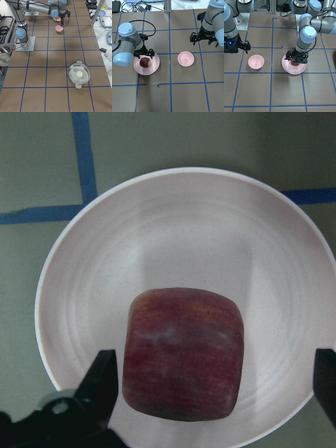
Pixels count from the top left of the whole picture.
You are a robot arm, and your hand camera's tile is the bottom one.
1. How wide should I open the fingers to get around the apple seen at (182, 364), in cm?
Around 5.9 centimetres
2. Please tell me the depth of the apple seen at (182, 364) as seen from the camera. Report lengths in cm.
Around 15.8 centimetres
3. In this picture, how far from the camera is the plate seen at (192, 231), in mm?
Around 213 millimetres
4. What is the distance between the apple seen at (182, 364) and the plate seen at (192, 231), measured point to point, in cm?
Around 9.1 centimetres
